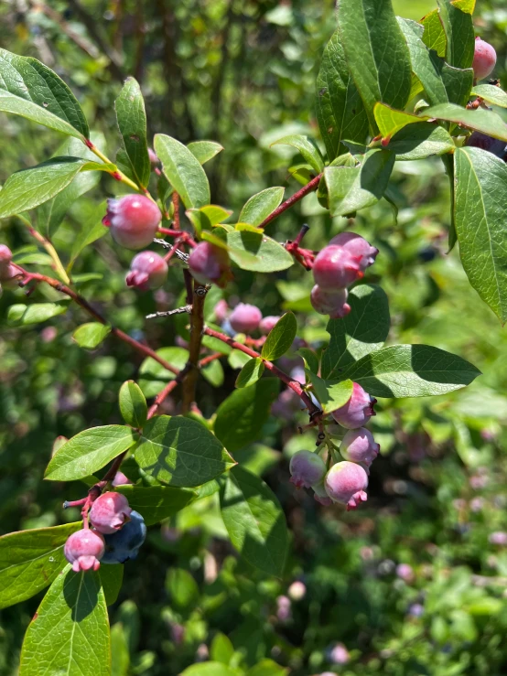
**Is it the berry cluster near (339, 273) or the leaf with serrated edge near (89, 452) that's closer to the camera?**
The berry cluster

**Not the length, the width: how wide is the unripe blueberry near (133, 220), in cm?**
1.2 cm

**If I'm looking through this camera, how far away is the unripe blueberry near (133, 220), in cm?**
16.5 cm

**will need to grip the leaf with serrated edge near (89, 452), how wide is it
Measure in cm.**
1.0 cm

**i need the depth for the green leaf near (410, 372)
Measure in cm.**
18.5 cm

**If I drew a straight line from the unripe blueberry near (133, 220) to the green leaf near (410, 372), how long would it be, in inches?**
2.9 in

